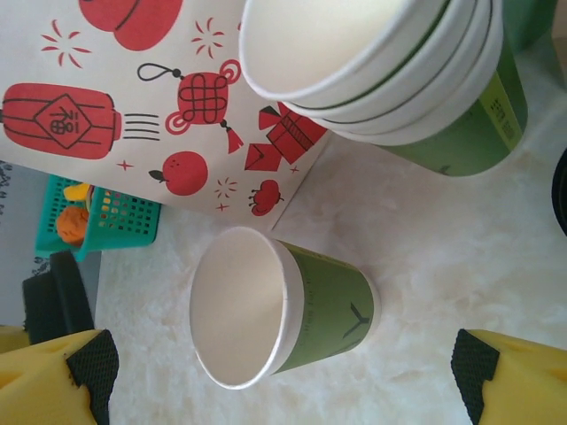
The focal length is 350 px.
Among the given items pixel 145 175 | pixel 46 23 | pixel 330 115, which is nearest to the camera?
pixel 330 115

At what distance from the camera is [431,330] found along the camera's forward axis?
221mm

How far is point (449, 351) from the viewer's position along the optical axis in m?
0.211

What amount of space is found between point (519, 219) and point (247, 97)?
7.48 inches

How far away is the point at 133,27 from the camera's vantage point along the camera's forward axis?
0.636ft

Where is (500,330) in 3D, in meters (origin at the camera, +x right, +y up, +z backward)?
(0.122, -0.065, -0.195)

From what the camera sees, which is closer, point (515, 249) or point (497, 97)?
point (497, 97)

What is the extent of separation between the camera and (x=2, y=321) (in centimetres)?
61.1

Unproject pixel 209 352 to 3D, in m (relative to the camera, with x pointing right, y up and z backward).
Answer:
(-0.044, -0.080, -0.204)

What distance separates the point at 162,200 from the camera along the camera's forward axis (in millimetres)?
269

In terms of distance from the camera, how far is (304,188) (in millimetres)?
326

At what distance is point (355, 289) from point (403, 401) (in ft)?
0.263

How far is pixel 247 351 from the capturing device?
0.671 ft

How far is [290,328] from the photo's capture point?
0.168m

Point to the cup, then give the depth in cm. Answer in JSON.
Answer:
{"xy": [284, 309], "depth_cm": 16.5}

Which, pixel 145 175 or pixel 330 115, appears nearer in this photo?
pixel 330 115

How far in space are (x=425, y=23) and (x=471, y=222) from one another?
0.153 meters

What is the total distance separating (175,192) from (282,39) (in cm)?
16.4
